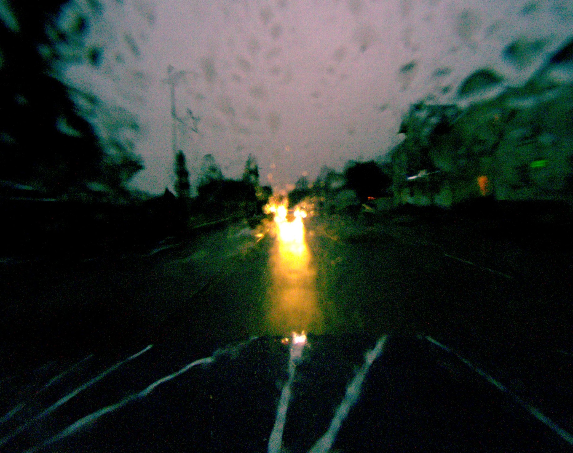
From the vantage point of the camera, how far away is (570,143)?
1327 centimetres

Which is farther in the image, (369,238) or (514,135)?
(514,135)

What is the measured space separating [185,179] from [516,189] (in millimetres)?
22779

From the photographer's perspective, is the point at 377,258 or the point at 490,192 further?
the point at 490,192

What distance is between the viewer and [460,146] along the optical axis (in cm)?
2329

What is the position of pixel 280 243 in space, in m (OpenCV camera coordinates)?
(-0.29, 0.78, 11.74)

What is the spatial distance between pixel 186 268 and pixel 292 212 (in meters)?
22.9

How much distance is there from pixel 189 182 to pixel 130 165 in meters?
7.79

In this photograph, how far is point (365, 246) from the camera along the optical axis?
983 cm

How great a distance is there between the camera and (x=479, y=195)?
23.7 meters

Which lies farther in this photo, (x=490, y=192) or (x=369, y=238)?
(x=490, y=192)

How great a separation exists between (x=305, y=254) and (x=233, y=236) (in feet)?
22.4

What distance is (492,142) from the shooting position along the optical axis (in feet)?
76.6

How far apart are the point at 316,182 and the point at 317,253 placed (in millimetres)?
47667

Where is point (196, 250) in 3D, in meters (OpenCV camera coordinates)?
(-3.55, 0.94, 10.25)

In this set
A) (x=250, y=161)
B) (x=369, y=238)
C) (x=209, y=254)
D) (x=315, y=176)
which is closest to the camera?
(x=209, y=254)

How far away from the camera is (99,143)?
9.02 ft

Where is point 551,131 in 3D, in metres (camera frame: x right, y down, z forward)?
(16.26, -5.81, 14.17)

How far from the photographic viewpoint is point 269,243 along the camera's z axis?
11901 millimetres

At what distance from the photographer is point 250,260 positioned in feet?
28.0

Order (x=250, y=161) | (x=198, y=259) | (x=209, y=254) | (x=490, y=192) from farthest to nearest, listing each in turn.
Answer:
(x=250, y=161)
(x=490, y=192)
(x=209, y=254)
(x=198, y=259)

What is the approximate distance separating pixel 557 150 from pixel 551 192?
2.52 meters

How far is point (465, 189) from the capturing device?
23.7 metres
